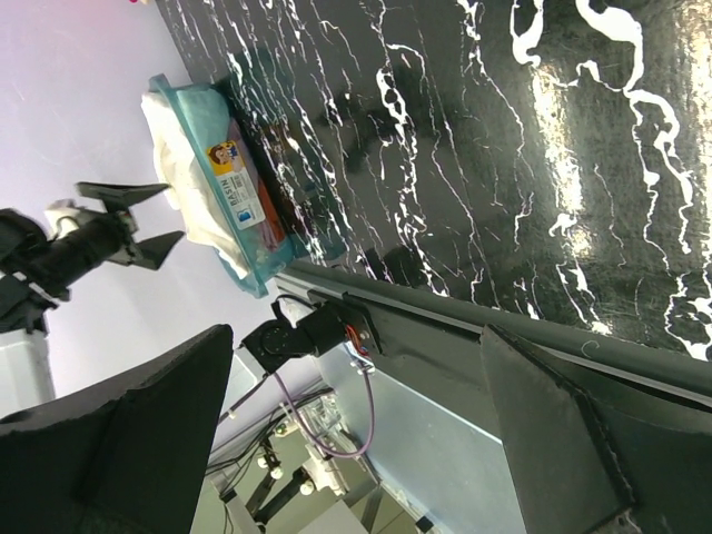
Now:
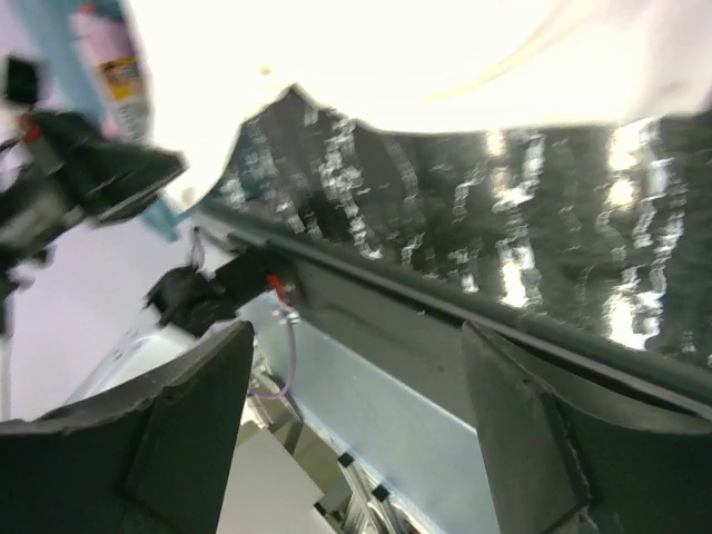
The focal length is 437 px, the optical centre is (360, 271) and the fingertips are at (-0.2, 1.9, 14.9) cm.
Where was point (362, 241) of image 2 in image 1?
[429, 284]
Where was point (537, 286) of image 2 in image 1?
[594, 306]
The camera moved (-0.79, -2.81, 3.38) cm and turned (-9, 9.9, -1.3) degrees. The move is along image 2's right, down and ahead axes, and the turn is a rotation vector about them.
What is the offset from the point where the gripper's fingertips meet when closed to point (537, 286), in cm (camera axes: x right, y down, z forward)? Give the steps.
Match in image 1: (594, 306)
Lens distortion: small
Corrected for the turn = (594, 306) rotated by (9, -9.9, 1.3) degrees = (504, 241)
Disparity in y = 241 - 286 = -45 px
Pixels from centre = 241 - 271 = -30 px
Depth = (focal length × move down - pixels from centre × move ahead) / disparity = (437 × (-2.81) - (-30) × 3.38) / (-45) = (-1227.97 - (-101.4)) / (-45) = -1126.57 / (-45) = 25.0 cm
Right of the camera = (x - centre x) × depth / focal length = (537 - 360) × 25.0 / 437 = 10.1 cm
Down from the camera = (y - centre y) × depth / focal length = (286 - 271) × 25.0 / 437 = 0.9 cm
Offset = (right, down, depth) - fingertips = (10.1, 0.9, 25.0) - (-0.2, 1.9, 14.9) = (10.3, -1.0, 10.1) cm
Between the fingers? no
